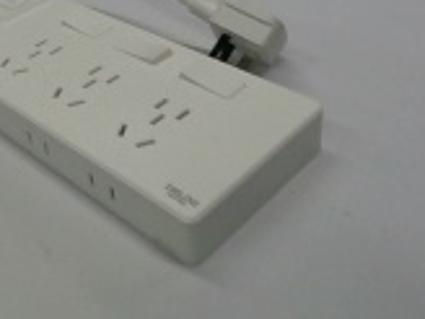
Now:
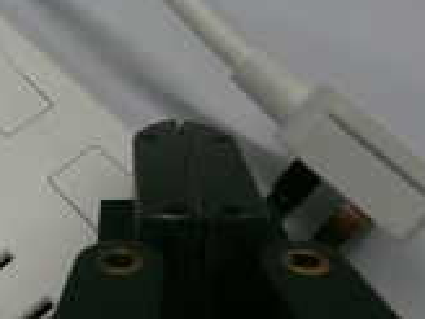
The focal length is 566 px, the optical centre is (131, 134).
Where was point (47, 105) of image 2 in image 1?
[109, 27]
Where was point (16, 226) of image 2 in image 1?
[103, 60]
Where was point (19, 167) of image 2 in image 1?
[101, 45]
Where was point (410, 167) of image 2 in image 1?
[260, 16]
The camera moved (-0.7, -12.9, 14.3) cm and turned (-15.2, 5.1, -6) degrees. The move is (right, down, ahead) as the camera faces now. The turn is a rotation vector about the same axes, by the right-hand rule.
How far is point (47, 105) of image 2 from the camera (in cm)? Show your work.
Same point in image 1: (109, 27)
Lens distortion: small
Corrected for the turn = (109, 27) rotated by (15.2, -5.1, 6) degrees = (75, -147)
Shift in y = -147 - 105 = -252 px
Pixels from centre = -147 - 134 = -281 px
Depth = (focal length · move down - pixels from centre · move ahead) / shift = (566 · (-12.9) - (-281) · 14.3) / (-252) = (-7301.4 - (-4018.3)) / (-252) = -3283.1 / (-252) = 13.0 cm
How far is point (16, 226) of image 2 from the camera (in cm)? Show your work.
Same point in image 1: (103, 60)
Lens distortion: small
Corrected for the turn = (103, 60) rotated by (15.2, -5.1, 6) degrees = (65, -109)
Shift in y = -109 - 226 = -335 px
Pixels from centre = -109 - 134 = -243 px
Depth = (focal length · move down - pixels from centre · move ahead) / shift = (566 · (-12.9) - (-243) · 14.3) / (-335) = (-7301.4 - (-3474.9)) / (-335) = -3826.5 / (-335) = 11.4 cm
